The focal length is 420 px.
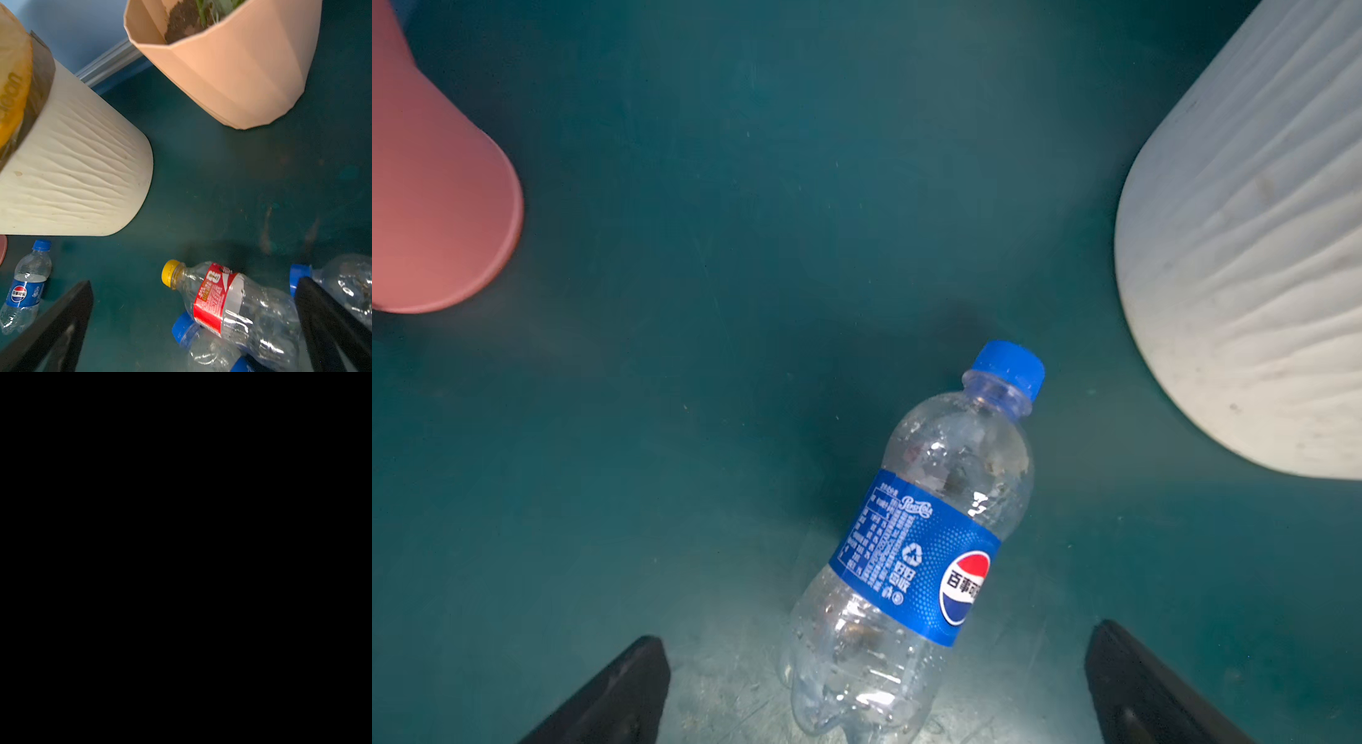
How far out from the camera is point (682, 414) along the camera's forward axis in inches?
7.84

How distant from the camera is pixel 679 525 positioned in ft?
0.62

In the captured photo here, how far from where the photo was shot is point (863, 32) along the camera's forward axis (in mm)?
249

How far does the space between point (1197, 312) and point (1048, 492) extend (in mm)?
100

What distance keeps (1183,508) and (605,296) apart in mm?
311

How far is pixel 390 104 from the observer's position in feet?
0.49

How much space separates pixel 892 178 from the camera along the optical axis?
9.20 inches

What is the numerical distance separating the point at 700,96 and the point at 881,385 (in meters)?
0.17

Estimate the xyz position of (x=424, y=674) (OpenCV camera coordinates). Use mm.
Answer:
(-190, 120, 168)

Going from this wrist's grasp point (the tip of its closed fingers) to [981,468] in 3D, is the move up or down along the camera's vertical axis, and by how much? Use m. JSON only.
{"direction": "up", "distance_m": 0.025}

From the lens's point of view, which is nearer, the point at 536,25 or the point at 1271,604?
the point at 1271,604

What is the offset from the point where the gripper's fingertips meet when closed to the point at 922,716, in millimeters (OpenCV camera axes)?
(21, 60, 55)

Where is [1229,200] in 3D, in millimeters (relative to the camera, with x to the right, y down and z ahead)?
(140, -61, 167)

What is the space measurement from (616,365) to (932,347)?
0.508 feet

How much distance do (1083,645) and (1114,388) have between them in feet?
0.40

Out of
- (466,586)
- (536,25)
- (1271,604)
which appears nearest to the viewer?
(466,586)

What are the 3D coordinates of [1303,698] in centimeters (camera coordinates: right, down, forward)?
(22.6, 15.6, 19.9)

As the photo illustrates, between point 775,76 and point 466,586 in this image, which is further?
point 775,76

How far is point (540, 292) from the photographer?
20.5cm

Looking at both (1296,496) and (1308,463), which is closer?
(1308,463)

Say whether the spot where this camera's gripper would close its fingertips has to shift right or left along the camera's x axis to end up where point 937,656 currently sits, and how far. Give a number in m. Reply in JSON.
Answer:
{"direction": "right", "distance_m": 0.025}

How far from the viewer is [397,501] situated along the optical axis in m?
0.18

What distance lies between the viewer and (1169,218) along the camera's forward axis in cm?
19.9

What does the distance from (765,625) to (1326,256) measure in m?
0.25

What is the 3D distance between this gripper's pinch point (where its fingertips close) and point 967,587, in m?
0.07

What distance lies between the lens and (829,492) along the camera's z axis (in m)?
0.20

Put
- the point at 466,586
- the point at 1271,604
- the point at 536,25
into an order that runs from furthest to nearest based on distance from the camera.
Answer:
1. the point at 536,25
2. the point at 1271,604
3. the point at 466,586
